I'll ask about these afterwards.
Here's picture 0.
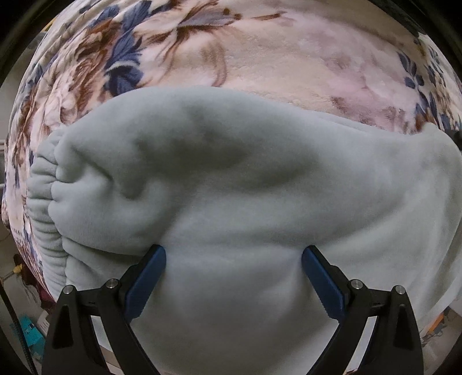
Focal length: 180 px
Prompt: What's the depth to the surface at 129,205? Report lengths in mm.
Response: 94 mm

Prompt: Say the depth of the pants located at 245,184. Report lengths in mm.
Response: 103 mm

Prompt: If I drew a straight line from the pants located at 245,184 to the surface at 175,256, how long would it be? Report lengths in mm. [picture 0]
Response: 65 mm

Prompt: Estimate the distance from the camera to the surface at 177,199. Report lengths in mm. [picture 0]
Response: 102 mm

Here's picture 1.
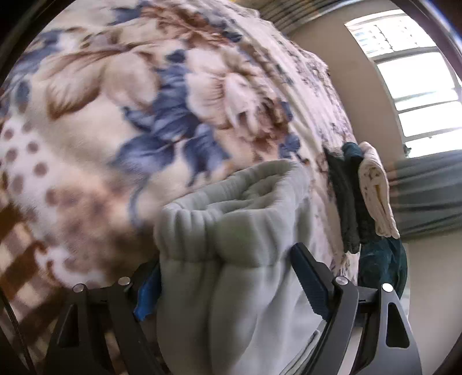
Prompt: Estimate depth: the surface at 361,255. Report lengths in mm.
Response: 648 mm

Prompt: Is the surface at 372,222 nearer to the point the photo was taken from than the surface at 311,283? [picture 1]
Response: No

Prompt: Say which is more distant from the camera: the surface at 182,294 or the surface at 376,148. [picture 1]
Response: The surface at 376,148

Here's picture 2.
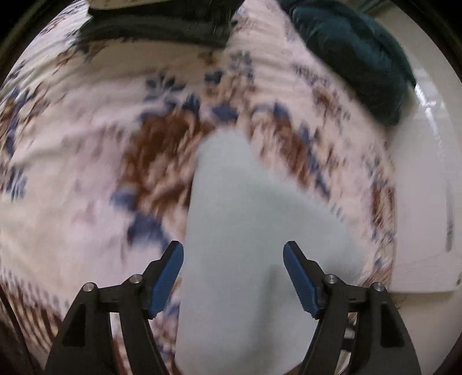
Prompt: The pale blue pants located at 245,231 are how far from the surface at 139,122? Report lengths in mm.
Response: 197 mm

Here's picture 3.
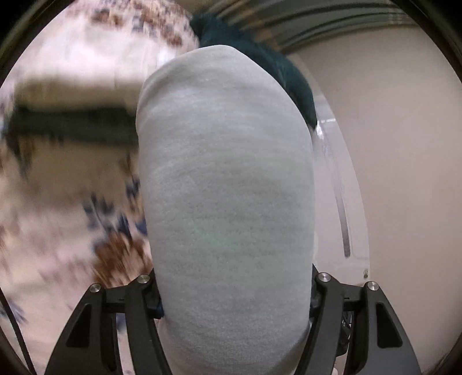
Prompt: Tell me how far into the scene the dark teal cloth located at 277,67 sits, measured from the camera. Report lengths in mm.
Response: 649 mm

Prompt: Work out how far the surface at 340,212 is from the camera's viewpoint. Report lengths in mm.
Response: 797 mm

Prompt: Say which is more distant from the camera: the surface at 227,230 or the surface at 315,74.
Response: The surface at 315,74

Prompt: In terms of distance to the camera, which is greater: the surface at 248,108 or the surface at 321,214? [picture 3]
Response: The surface at 321,214

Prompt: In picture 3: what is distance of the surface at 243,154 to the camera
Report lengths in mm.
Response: 64 mm

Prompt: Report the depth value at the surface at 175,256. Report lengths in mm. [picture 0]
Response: 106 mm

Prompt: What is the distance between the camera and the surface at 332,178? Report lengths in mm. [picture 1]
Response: 371 mm

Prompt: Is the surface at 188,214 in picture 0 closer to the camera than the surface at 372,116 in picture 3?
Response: Yes

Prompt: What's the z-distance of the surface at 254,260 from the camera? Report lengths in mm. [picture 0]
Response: 107 mm

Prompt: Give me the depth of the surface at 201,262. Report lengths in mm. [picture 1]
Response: 91 mm

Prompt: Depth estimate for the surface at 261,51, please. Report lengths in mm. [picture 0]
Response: 159 mm

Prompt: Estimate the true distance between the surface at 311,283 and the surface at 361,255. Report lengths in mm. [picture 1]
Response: 857 mm

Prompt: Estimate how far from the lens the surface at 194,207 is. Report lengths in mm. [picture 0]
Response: 104 mm

